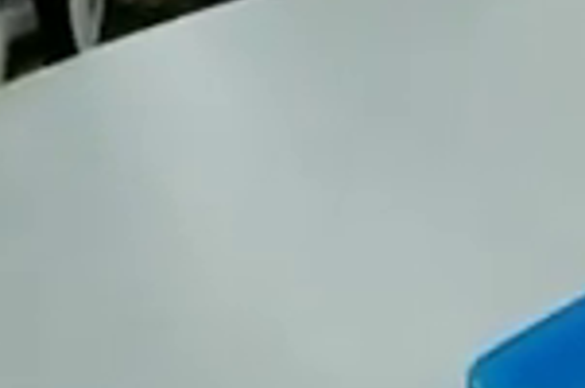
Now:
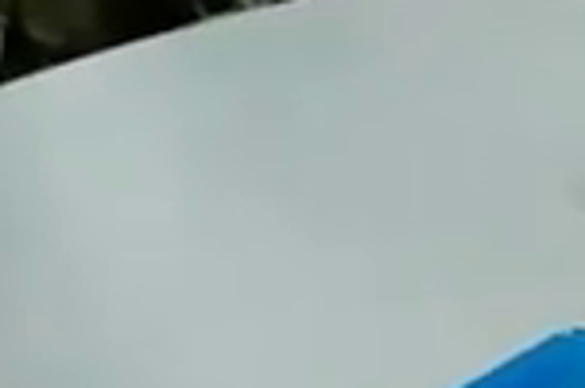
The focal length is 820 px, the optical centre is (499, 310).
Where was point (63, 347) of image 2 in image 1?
[256, 248]
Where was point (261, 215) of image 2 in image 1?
[431, 133]
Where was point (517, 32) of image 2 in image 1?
out of view
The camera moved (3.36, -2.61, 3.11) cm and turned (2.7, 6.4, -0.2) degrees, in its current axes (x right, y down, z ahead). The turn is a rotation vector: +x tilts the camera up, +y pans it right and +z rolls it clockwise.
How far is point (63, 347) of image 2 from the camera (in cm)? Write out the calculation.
Same point in image 1: (256, 248)
Lens distortion: too large to triangulate
Estimated depth ≈ 29.4 cm
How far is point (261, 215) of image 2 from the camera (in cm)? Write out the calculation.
Same point in image 1: (431, 133)
Lens distortion: too large to triangulate
Estimated depth ≈ 38.0 cm
